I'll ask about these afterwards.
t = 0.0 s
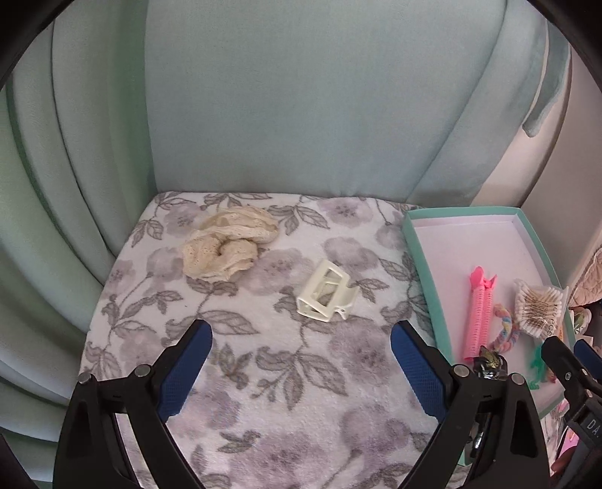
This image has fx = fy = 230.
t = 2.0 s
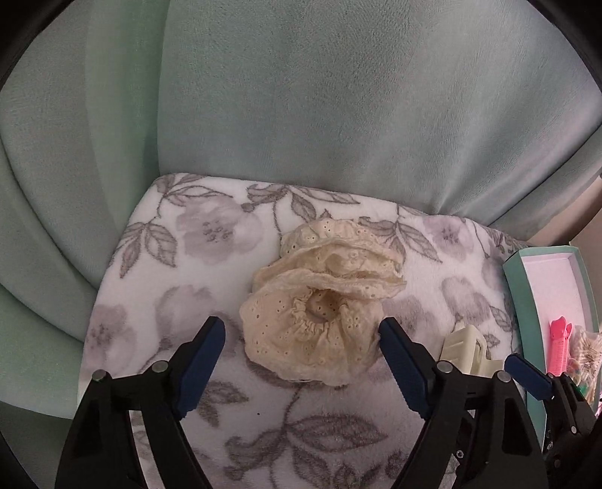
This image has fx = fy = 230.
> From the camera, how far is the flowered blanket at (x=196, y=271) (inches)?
Approximately 6.0 inches
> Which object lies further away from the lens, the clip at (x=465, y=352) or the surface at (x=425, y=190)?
The surface at (x=425, y=190)
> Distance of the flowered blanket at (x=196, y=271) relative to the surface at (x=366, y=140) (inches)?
Approximately 6.3 inches
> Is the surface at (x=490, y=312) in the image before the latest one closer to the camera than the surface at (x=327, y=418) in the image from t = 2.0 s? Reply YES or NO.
NO
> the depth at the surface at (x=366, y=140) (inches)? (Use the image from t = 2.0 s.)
Approximately 6.2 inches
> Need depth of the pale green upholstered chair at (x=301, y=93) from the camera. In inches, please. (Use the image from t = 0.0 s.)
Approximately 7.9 inches
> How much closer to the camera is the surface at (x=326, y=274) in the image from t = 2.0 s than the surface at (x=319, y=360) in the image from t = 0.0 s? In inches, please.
3.0 inches
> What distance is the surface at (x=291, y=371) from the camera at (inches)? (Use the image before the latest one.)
Approximately 7.3 inches
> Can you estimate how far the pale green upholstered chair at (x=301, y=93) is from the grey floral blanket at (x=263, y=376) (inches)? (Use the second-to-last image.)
Approximately 11.1 inches
